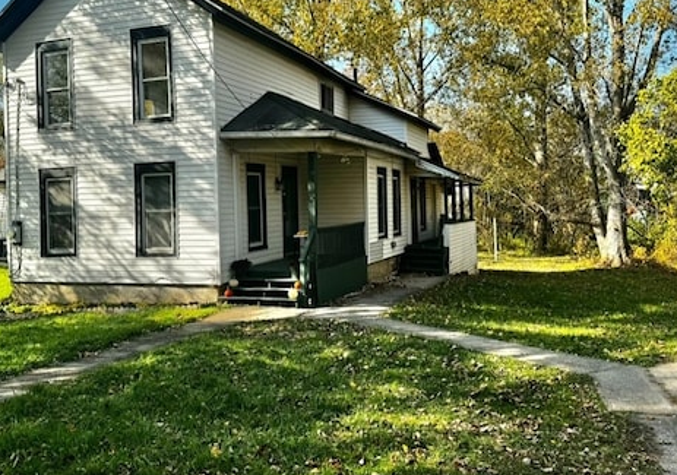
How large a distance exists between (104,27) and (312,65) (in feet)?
17.9

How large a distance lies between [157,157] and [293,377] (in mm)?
6902

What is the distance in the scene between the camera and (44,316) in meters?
11.2

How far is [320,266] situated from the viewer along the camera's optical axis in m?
11.9

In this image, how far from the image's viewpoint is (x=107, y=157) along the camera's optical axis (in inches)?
482

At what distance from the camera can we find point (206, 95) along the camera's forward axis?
1149cm

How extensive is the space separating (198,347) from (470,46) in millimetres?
18846

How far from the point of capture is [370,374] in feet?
22.2

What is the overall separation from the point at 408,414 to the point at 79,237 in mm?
9511

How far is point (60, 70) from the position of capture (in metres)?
12.6

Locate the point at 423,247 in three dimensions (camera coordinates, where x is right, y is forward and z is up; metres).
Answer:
(2.60, 18.60, -0.30)

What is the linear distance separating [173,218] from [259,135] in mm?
2450

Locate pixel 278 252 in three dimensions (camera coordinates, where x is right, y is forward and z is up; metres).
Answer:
(-1.44, 14.33, -0.34)

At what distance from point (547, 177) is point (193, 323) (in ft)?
79.6

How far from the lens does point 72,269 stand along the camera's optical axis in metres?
12.7

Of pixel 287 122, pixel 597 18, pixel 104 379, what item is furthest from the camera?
pixel 597 18

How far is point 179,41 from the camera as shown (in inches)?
456

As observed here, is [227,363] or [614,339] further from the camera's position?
[614,339]

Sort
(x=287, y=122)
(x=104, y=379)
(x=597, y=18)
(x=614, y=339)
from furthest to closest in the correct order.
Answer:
(x=597, y=18) → (x=287, y=122) → (x=614, y=339) → (x=104, y=379)

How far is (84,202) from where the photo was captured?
12.5 m

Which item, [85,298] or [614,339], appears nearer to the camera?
[614,339]

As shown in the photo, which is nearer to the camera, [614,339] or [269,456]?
[269,456]

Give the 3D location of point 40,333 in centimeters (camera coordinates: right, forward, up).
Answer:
(-462, 921, -149)
